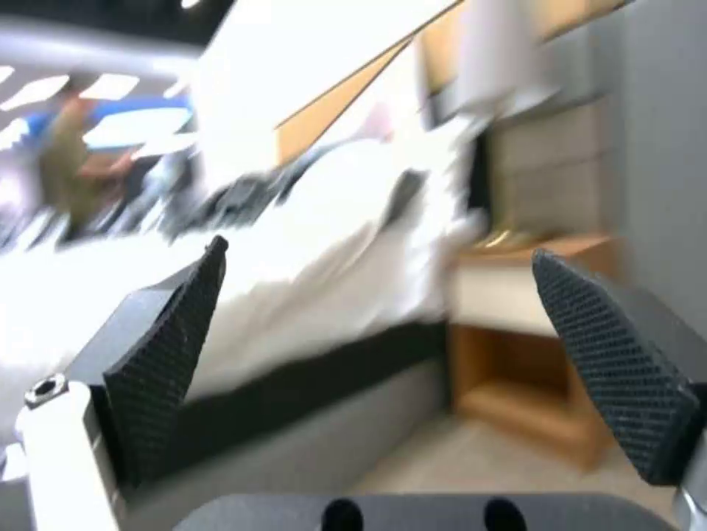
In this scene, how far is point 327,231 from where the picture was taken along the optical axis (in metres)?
0.869

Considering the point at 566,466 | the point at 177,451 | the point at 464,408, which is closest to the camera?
the point at 177,451

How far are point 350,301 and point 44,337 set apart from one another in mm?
589

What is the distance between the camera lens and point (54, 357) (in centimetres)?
55.4

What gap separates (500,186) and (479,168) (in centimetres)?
9.6

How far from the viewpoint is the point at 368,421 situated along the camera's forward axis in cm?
98.4

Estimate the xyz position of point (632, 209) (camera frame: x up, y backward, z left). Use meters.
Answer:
(0.116, -0.960, -0.759)

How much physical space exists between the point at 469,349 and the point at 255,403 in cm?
69.2

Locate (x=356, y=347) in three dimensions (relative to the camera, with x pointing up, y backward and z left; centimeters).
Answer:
(-16.2, -95.1, -0.8)

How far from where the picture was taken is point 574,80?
1.026 meters

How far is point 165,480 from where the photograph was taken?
0.698 metres

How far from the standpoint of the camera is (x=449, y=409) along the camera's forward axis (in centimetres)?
121.4

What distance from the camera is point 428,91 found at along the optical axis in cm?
138.6

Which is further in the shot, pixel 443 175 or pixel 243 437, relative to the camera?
pixel 443 175

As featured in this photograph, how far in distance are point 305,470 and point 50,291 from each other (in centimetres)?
58.2

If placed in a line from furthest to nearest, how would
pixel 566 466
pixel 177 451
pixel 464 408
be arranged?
pixel 464 408, pixel 566 466, pixel 177 451

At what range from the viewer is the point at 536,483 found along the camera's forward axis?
86.2 cm

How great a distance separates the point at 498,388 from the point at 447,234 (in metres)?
0.424

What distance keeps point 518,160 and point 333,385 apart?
812 millimetres

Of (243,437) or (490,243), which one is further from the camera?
(490,243)

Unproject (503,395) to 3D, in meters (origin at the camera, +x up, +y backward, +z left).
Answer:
(-0.305, -1.121, -0.472)

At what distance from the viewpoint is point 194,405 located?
71.9cm

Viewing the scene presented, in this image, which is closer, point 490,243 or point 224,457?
point 224,457
